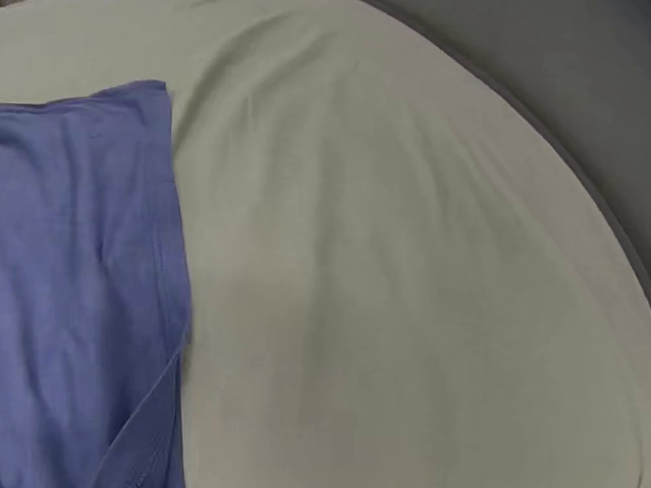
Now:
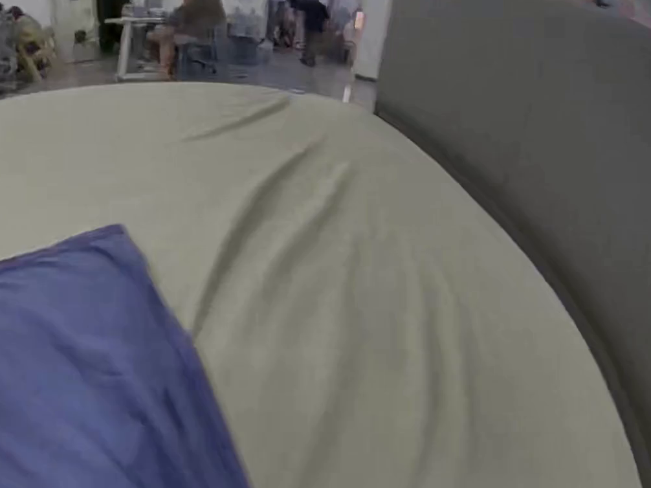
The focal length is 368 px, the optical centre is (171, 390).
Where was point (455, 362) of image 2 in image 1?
[455, 170]
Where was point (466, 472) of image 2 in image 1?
[484, 258]
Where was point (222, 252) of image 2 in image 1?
[205, 82]
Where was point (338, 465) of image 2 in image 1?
[350, 233]
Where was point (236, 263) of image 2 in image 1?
[220, 89]
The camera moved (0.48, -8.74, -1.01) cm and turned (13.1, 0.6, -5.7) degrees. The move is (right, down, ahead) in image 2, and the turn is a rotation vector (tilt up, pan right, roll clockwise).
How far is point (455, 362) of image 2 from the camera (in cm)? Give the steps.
Match in image 1: (455, 170)
Lens distortion: too large to triangulate
Depth ≈ 27.0 cm
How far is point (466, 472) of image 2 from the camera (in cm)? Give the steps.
Match in image 1: (484, 258)
Lens distortion: too large to triangulate
Depth ≈ 21.3 cm
